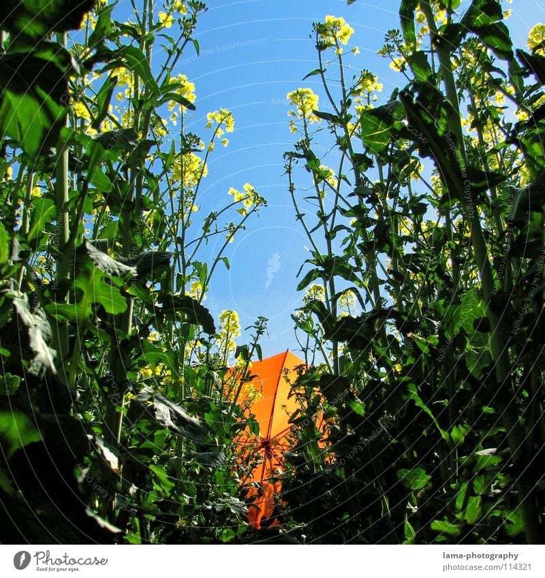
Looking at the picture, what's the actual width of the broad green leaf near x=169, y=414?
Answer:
0.2 feet
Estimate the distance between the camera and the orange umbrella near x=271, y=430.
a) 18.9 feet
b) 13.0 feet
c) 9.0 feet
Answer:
b
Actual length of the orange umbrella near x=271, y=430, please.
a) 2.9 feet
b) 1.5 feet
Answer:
a
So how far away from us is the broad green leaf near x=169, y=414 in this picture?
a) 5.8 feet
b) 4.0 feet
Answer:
a
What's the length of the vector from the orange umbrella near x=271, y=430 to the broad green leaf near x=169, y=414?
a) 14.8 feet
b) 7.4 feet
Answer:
b
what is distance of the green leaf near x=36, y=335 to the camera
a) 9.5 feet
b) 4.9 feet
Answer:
b
